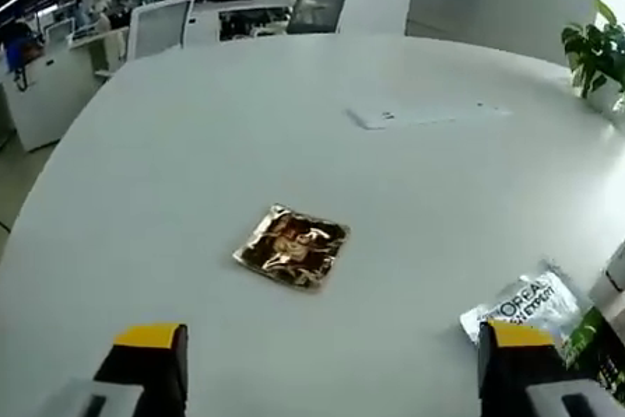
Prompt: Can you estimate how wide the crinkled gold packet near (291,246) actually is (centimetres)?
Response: I'd say 6.3 centimetres.

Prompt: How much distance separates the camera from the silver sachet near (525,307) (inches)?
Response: Depth: 6.4 inches.

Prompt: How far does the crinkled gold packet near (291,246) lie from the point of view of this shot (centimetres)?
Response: The depth is 20.2 centimetres.

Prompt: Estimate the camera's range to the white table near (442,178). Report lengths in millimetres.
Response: Roughly 275 millimetres from the viewpoint.

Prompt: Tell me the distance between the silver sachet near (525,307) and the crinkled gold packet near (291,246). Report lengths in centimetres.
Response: About 17.2 centimetres, straight-line.

